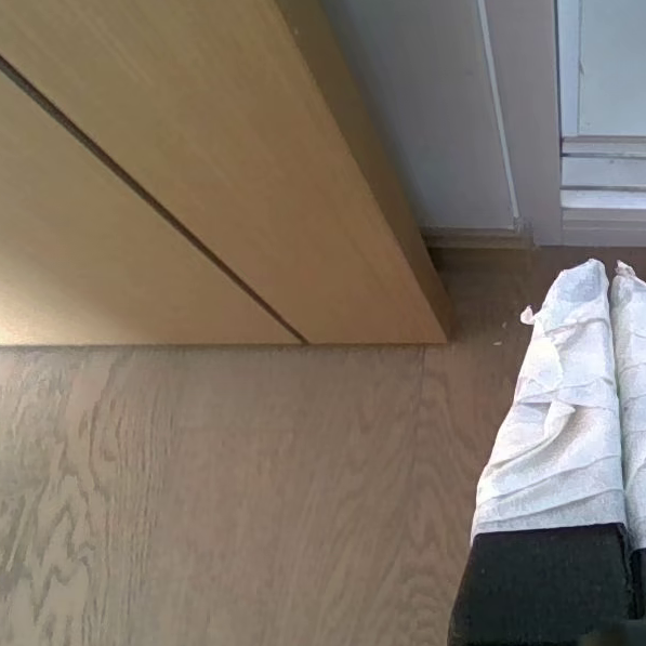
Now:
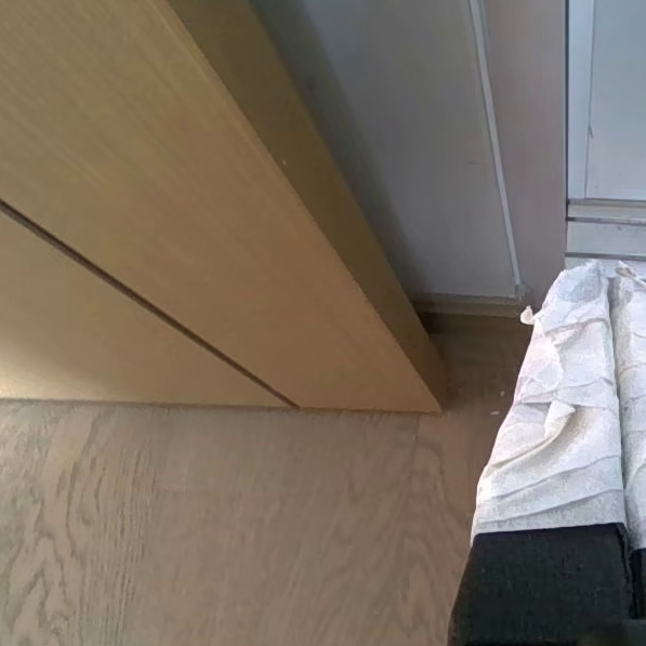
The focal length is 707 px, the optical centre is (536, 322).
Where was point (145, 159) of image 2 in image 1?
[168, 37]
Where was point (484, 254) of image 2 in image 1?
[482, 182]
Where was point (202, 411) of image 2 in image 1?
[216, 351]
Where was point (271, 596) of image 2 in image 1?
[288, 521]
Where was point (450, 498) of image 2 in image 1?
[457, 424]
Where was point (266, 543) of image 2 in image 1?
[282, 472]
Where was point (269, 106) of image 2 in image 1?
out of view
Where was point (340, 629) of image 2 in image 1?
[356, 549]
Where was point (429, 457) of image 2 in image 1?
[435, 386]
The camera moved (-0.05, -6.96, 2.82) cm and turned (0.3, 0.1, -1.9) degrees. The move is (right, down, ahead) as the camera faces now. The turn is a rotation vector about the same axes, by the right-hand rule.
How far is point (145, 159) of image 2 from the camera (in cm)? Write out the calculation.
Match in image 1: (168, 37)
Lens distortion: small
Without the rotation = (168, 37) rotated by (-0.3, -0.1, 1.9) degrees = (177, 29)
Shift in y = 29 - 159 = -130 px
Pixels from centre = 29 - 322 = -293 px
Depth = (focal length × move down - pixels from centre × move ahead) / shift = (707 × (-6.96) - (-293) × 2.82) / (-130) = (-4920.72 - (-826.26)) / (-130) = -4094.46 / (-130) = 31.5 cm
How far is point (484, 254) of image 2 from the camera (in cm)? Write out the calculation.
Match in image 1: (482, 182)
Lens distortion: small
Without the rotation = (482, 182) rotated by (-0.3, -0.1, 1.9) degrees = (485, 184)
Shift in y = 184 - 254 = -70 px
Pixels from centre = 184 - 322 = -138 px
Depth = (focal length × move down - pixels from centre × move ahead) / shift = (707 × (-6.96) - (-138) × 2.82) / (-70) = (-4920.72 - (-389.16)) / (-70) = -4531.56 / (-70) = 64.7 cm
